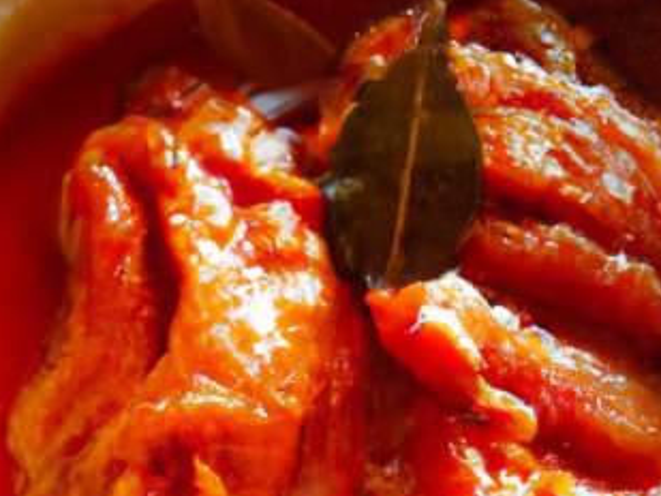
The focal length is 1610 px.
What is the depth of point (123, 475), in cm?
27.8
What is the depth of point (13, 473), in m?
0.294
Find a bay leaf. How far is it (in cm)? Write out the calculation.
Position in the image: (405, 169)
Opposite edges: (386, 287), (435, 7)
Size in the image = √((435 − 386)² + (287 − 7)²) = 284 px
Physical size ≈ 5.4 cm
Distance = focal length × physical size ÷ size in the image = 1610 × 5.4 ÷ 284 = 30.6 cm
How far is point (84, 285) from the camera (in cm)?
30.1
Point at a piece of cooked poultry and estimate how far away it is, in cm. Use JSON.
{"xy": [525, 394], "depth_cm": 28.8}
